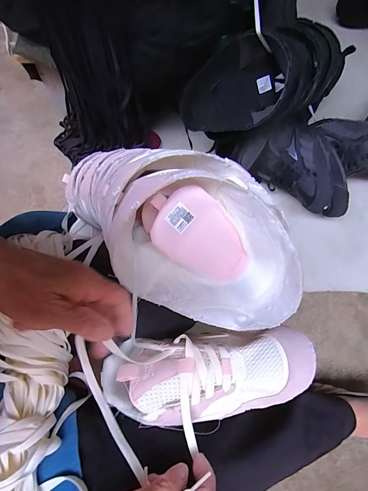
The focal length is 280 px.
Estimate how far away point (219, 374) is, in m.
0.246
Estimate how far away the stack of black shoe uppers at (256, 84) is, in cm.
55.2
